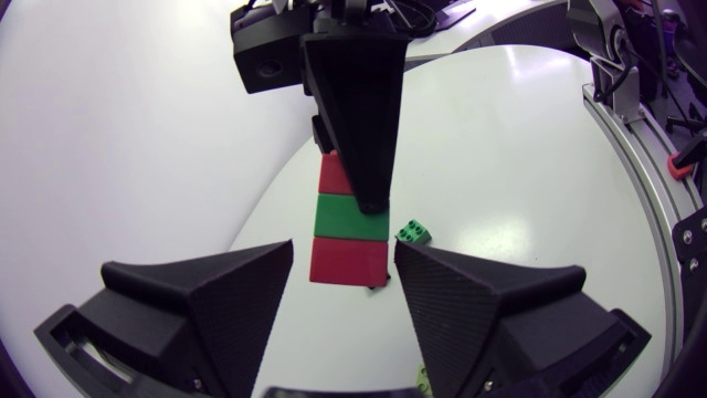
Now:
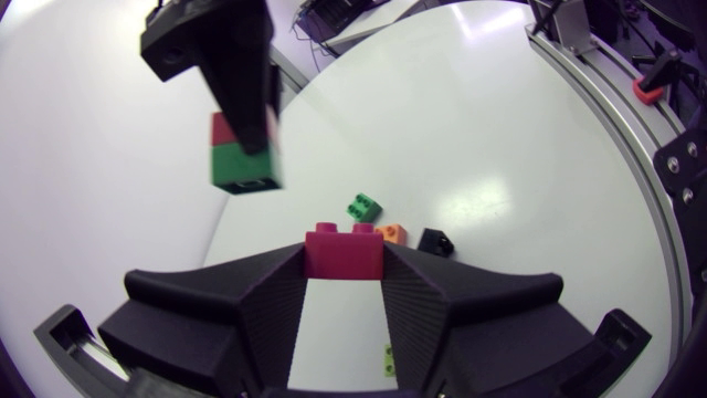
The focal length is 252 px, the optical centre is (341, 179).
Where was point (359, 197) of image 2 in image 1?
[412, 223]
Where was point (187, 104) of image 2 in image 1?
[236, 95]
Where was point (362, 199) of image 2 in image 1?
[415, 226]
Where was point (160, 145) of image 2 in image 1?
[203, 130]
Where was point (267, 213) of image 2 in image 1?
[306, 220]
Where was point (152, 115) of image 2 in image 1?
[200, 99]
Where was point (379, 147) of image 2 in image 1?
[433, 177]
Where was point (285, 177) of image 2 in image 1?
hidden
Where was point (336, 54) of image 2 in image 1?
hidden
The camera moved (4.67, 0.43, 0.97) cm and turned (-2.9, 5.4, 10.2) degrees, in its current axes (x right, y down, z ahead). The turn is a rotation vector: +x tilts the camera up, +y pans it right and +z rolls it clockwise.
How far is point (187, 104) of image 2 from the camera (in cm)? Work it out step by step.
Match in image 1: (236, 95)
Lens distortion: too large to triangulate
Depth by eye ≈ 73.4 cm
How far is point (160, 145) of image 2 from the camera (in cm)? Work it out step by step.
Match in image 1: (203, 130)
Lens distortion: too large to triangulate
Depth by eye ≈ 62.0 cm
